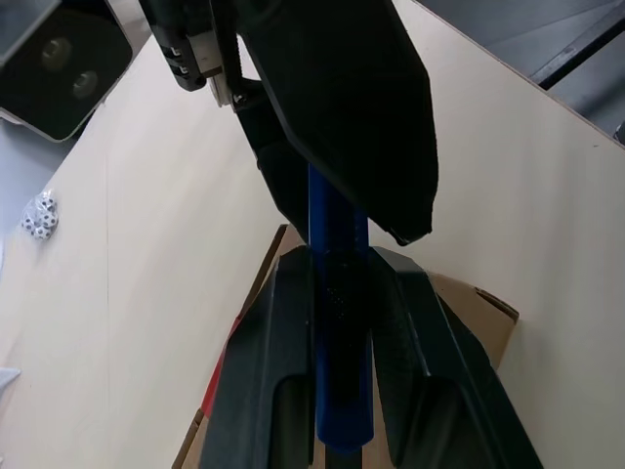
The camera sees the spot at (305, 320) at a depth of 0.065 m.
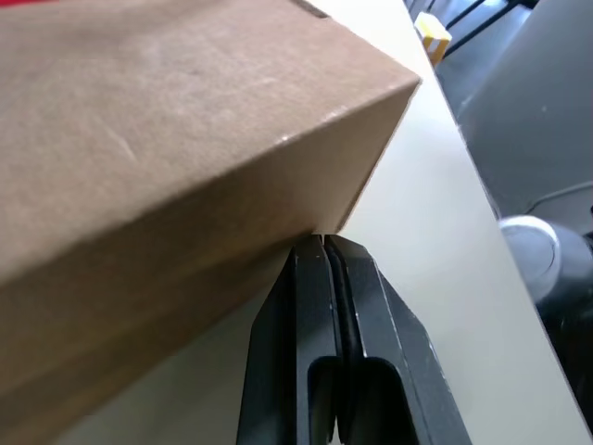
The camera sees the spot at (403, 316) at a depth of 0.065 m.
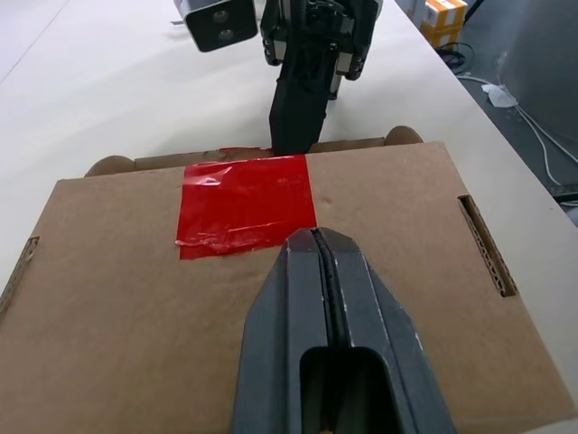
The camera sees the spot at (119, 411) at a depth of 0.081 m.
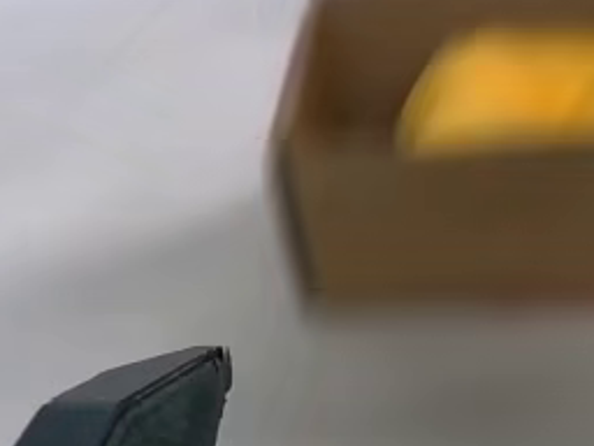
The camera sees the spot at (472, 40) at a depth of 0.305 m.
